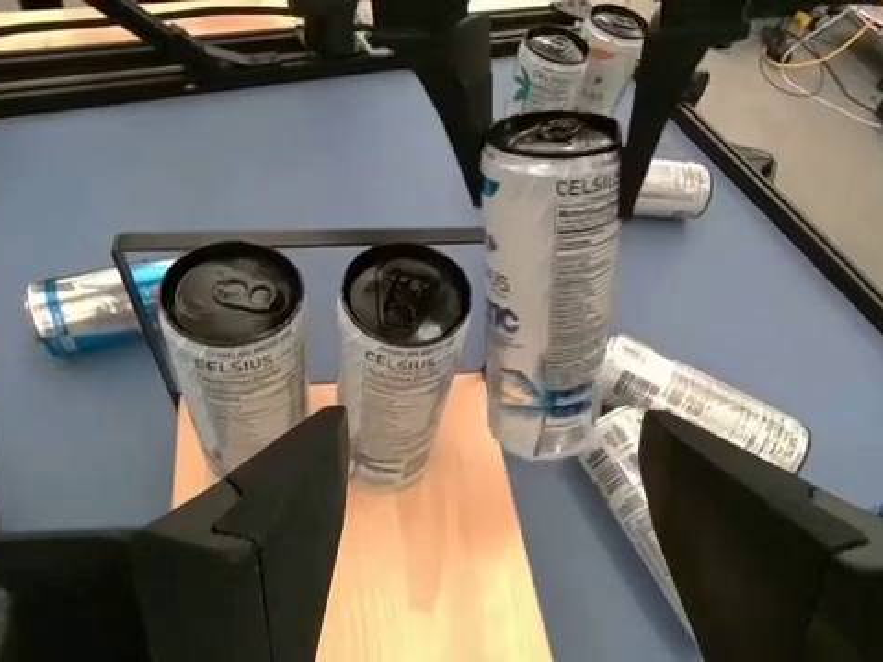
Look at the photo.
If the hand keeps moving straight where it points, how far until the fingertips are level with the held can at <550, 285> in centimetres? 13.0 centimetres
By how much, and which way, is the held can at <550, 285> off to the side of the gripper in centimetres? right 2.8 centimetres
